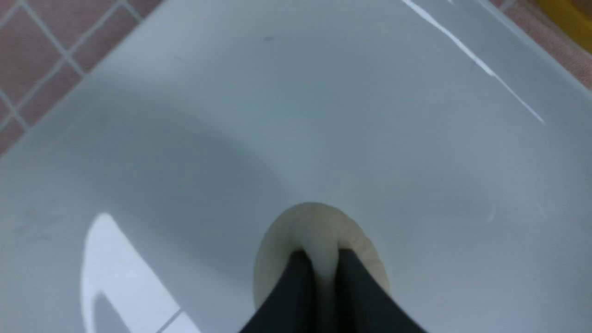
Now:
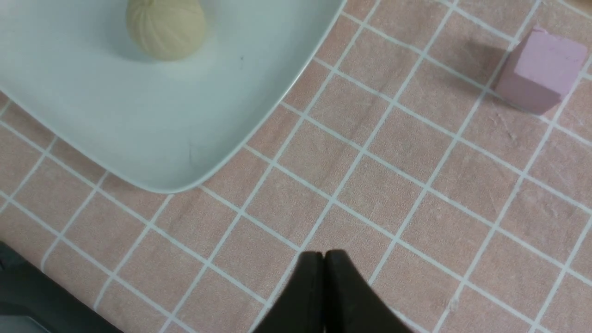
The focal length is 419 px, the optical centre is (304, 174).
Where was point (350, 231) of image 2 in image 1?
out of view
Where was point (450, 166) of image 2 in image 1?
out of view
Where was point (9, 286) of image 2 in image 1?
out of view
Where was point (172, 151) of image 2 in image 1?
out of view
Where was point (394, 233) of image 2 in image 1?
out of view
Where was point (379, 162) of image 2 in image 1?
out of view
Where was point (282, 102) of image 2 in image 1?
out of view
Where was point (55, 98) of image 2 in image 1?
out of view
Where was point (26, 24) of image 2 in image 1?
[92, 224]
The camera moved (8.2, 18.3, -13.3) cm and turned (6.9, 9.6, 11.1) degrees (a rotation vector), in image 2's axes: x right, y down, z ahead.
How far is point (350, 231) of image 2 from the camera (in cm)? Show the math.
In image 1: out of view, so can't triangulate
Depth ~ 27.6 cm
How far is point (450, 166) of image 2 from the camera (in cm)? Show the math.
In image 1: out of view, so can't triangulate
Depth ~ 27.9 cm
